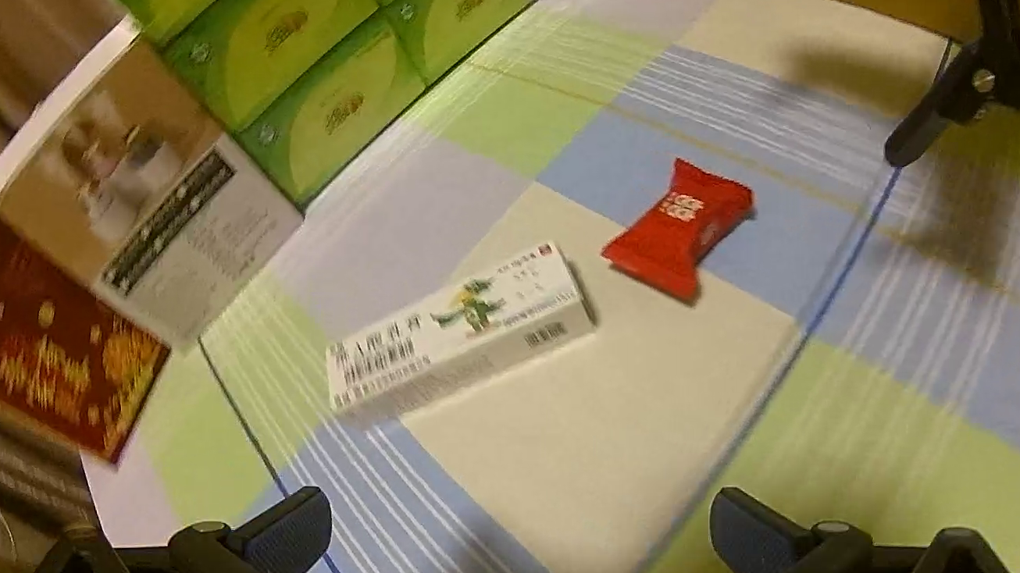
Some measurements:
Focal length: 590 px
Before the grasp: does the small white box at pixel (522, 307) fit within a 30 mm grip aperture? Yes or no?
no

